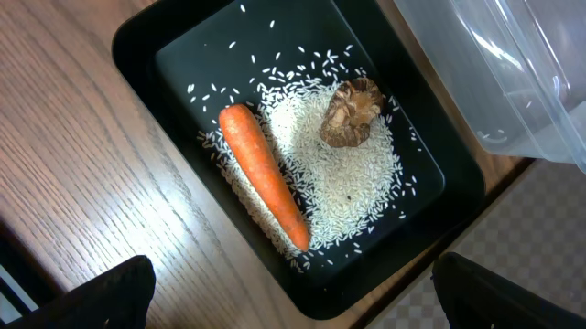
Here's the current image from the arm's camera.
Q: Tell me the width of the carrot near (239, 124) in the real world.
[A] 0.9 in
[B] 0.3 in
[C] 0.5 in
A: [A] 0.9 in
Q: Compute the depth of the black tray near (171, 53) in camera coordinates.
[A] 2.6 in
[B] 4.1 in
[C] 9.7 in
[D] 6.3 in
A: [C] 9.7 in
Q: Determine the length of the carrot near (239, 124).
[A] 3.0 in
[B] 1.6 in
[C] 5.3 in
A: [C] 5.3 in
